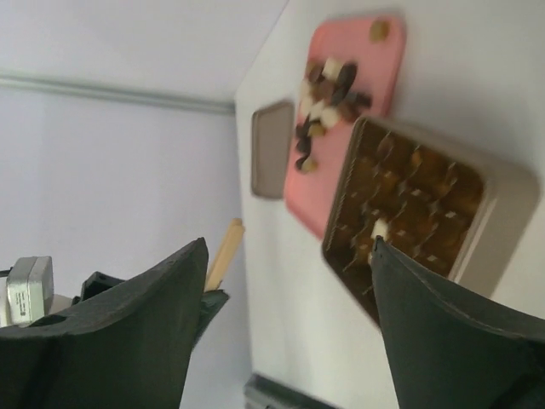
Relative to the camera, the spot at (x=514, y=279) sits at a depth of 11.1 inches.
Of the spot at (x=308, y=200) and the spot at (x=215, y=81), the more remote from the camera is the spot at (x=215, y=81).
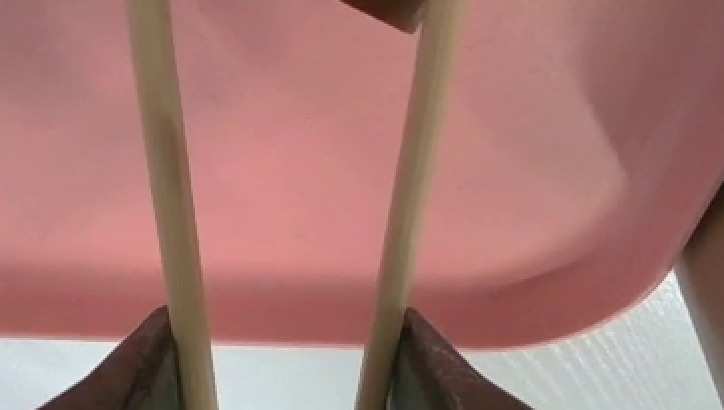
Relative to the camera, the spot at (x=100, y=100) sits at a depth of 6.2 inches.
